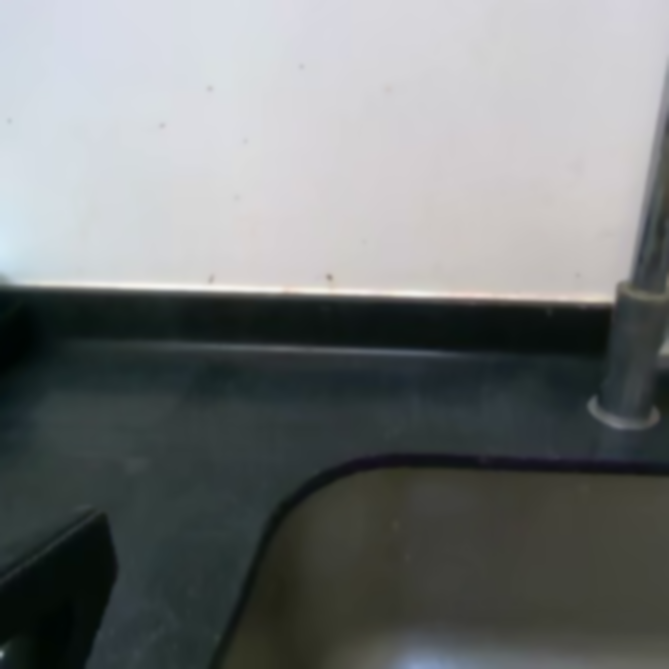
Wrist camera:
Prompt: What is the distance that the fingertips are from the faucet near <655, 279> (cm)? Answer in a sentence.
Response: The faucet near <655, 279> lies roughly 32.7 cm from the fingertips.

